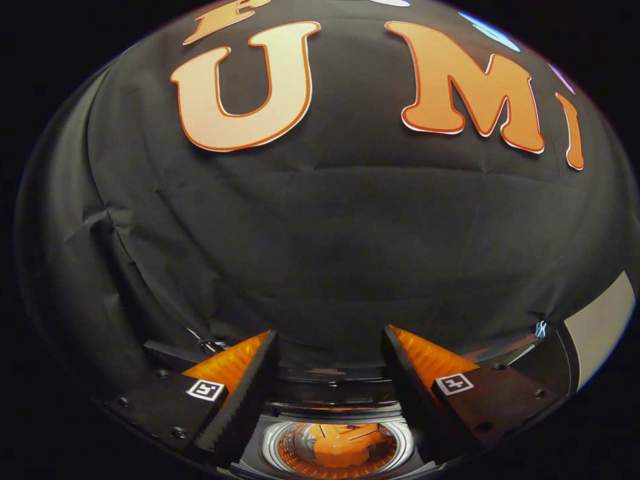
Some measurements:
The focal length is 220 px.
So how far away from us is pixel (x=197, y=117) in this picture? -> 31.0 cm
So how far away from us is pixel (x=474, y=146) in this picture? -> 28.6 cm
So how far away from us is pixel (x=482, y=118) in this picture? -> 24.5 cm
So how far away from us is pixel (x=361, y=156) in this picture? -> 33.6 cm
